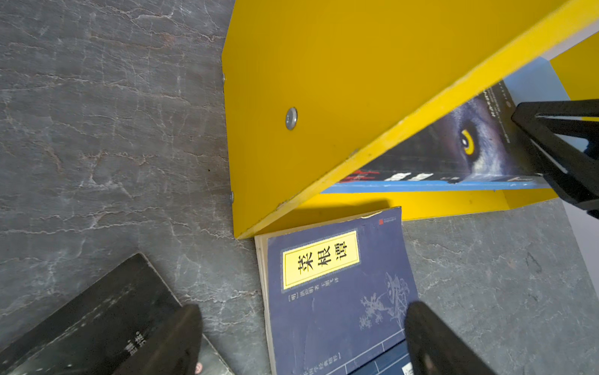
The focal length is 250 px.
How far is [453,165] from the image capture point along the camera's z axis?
15.4cm

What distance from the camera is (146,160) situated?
223 mm

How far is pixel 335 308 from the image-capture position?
0.247 metres

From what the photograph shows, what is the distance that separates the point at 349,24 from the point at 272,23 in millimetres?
84

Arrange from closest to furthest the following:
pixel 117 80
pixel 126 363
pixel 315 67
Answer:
pixel 126 363 < pixel 315 67 < pixel 117 80

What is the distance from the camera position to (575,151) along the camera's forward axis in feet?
0.594

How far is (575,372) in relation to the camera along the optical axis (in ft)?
1.384

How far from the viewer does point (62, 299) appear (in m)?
0.175

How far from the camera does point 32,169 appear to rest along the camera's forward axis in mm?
186

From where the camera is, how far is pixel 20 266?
0.170 m

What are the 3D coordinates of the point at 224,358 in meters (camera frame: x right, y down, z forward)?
(-0.060, 0.126, 0.208)

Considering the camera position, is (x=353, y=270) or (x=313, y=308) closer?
(x=313, y=308)

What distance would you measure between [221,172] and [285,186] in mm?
131

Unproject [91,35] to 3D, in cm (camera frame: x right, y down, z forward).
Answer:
(-19.6, -13.4, 23.3)

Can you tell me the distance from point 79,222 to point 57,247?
0.063 feet

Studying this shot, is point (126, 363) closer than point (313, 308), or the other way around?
point (126, 363)

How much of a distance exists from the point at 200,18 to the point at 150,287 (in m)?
0.279

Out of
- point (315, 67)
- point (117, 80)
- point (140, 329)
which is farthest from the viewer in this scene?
point (117, 80)

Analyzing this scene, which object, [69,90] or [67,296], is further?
[69,90]

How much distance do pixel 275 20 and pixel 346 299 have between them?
23.2 centimetres

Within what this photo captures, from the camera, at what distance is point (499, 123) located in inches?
8.07

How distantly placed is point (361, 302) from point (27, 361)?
24.8 centimetres

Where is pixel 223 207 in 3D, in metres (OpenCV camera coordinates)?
(-0.072, 0.017, 0.242)
